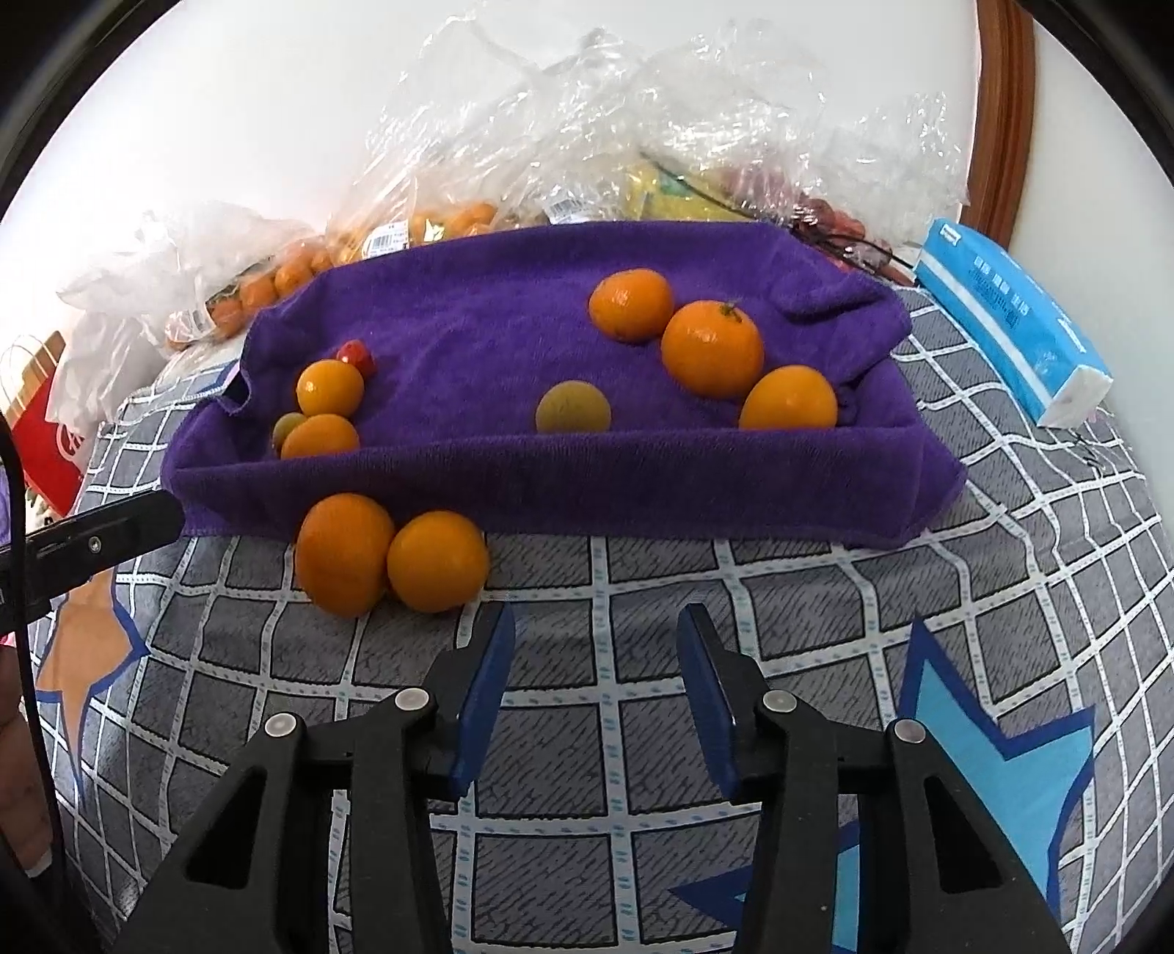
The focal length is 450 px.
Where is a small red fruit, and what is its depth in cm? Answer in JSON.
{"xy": [352, 352], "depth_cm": 20.5}
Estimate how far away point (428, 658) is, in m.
0.131
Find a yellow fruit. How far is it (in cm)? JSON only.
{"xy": [438, 561], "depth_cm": 12.9}
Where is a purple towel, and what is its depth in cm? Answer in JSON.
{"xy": [470, 329], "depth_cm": 23.9}
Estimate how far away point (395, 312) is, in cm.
26.5
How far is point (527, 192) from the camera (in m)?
0.298
